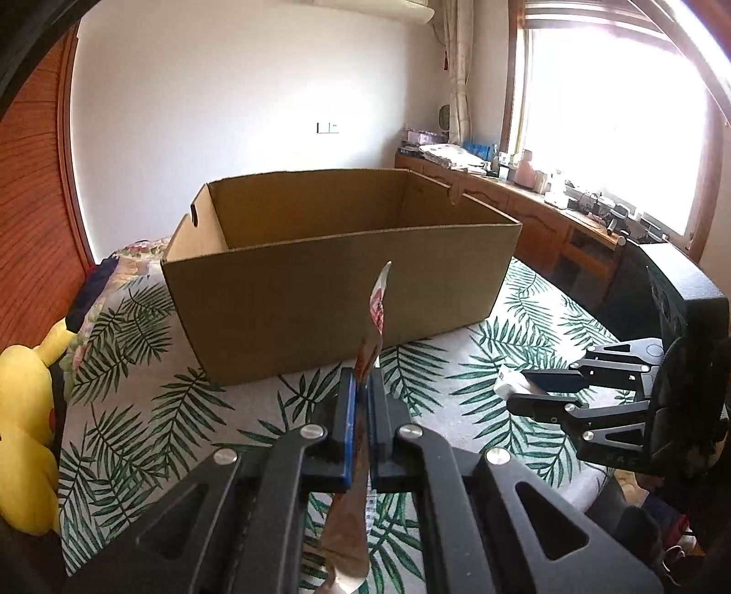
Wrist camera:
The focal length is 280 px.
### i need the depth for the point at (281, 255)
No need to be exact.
The point at (281, 255) sits about 16 centimetres away.

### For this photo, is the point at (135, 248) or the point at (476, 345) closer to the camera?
The point at (476, 345) is in front.

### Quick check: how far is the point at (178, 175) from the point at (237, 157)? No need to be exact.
Around 43 centimetres.

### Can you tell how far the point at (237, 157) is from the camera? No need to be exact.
159 centimetres.

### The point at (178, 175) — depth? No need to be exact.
It's about 145 centimetres away.

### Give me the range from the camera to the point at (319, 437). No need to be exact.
7 centimetres from the camera.

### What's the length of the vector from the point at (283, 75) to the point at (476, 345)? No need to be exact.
Looks like 202 centimetres.

